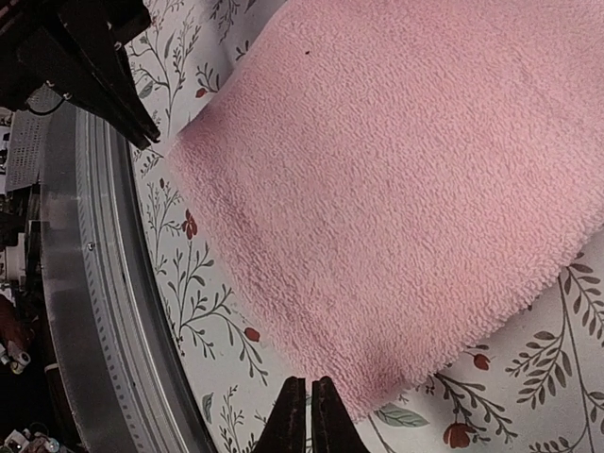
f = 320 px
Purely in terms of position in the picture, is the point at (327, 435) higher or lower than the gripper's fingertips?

Lower

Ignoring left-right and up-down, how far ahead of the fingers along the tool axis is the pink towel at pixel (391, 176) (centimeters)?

About 3.8 centimeters

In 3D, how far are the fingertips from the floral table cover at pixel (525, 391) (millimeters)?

About 76 millimeters

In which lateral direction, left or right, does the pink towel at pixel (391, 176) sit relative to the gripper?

Right

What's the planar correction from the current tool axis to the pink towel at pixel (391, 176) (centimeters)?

2.8 centimeters to the right, 5.7 centimeters up

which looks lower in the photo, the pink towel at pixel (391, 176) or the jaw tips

The jaw tips

